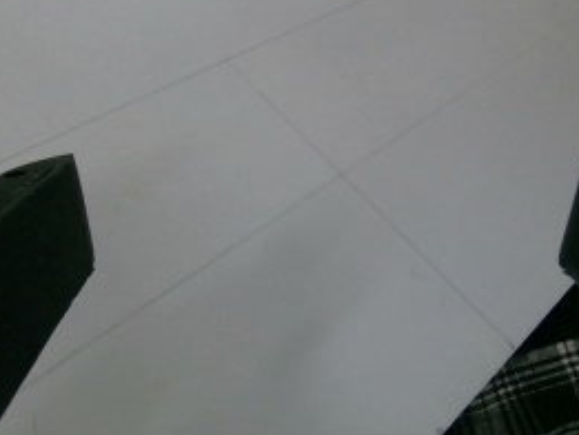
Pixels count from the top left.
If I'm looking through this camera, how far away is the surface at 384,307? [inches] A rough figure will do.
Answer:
8 inches
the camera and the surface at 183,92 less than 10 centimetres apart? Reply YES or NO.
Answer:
NO
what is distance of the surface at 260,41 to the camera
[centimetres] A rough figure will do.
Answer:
27 centimetres
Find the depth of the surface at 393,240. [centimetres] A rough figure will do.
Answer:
22 centimetres
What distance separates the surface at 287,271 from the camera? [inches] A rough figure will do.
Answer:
8 inches
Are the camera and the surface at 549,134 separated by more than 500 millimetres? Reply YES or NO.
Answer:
NO
